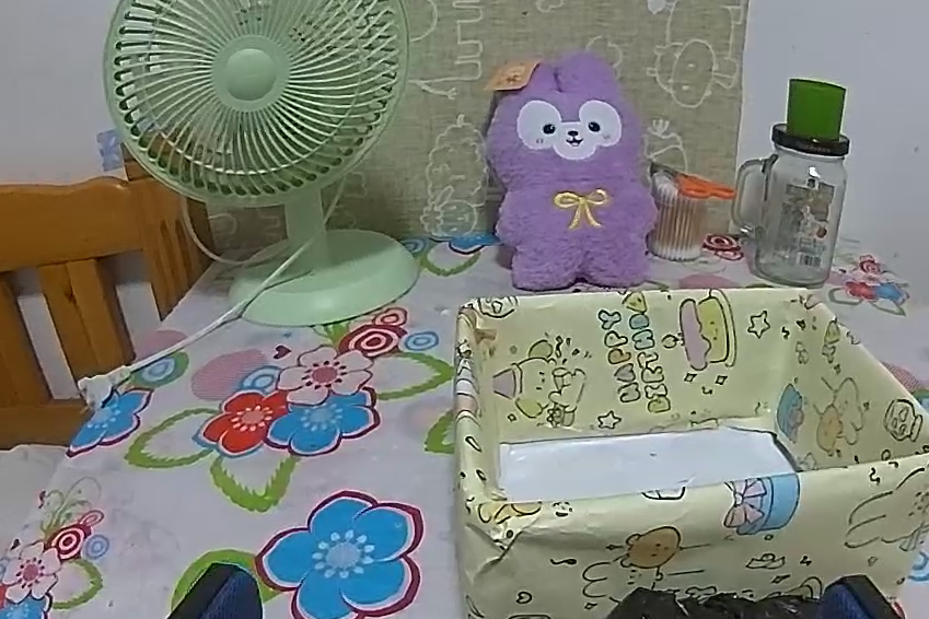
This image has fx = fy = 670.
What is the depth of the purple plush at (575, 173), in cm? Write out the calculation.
Physical size ≈ 13.7 cm
Opposite edges: (497, 185), (649, 162)
Size in the image = √((649 - 497)² + (185 - 162)²) = 154 px
Depth = focal length · physical size / size in the image = 670 · 13.7 / 154 = 59.6 cm
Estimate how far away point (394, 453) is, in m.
0.390
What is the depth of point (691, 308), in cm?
34.9
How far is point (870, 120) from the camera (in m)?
0.641
